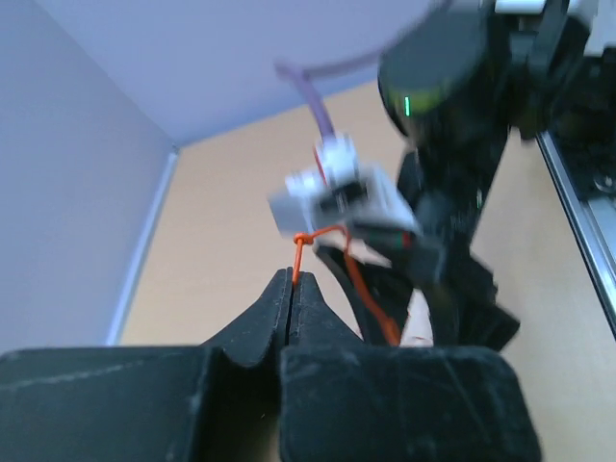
Camera distance of pixel <124, 385>?
3 centimeters
Camera distance of pixel <278, 265>?
59 centimeters
Camera distance of pixel <141, 37>?
71 centimeters
Camera distance of pixel <144, 205>?
82 centimeters
Camera distance of pixel <536, 259>?
44 centimeters
